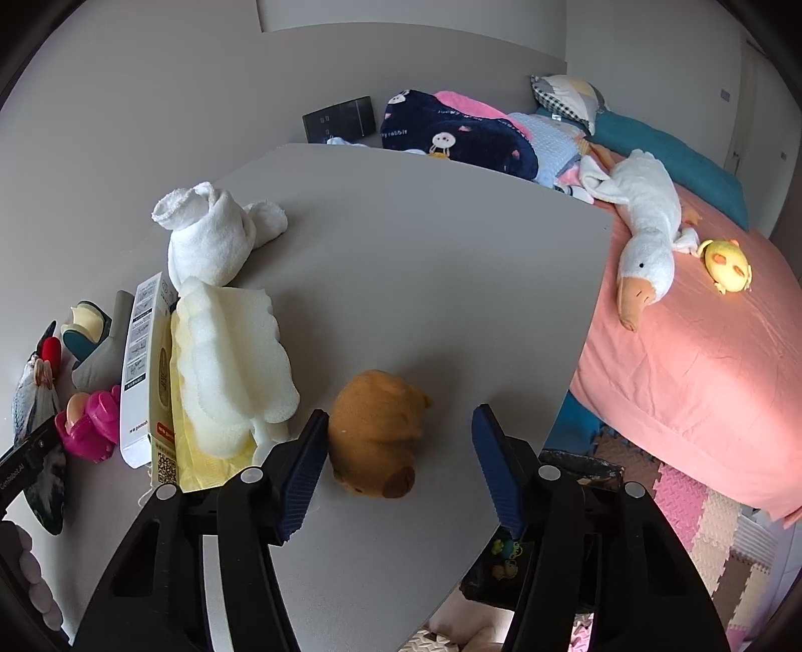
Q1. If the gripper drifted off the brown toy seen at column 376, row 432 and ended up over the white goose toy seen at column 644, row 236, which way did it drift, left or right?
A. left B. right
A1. B.

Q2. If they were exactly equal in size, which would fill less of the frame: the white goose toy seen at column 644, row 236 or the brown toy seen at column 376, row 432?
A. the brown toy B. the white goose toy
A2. B.

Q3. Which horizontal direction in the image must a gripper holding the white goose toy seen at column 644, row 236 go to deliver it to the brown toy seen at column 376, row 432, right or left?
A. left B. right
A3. A.

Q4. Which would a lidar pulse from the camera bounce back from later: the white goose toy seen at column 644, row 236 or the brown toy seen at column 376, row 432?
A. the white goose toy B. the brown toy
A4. A.

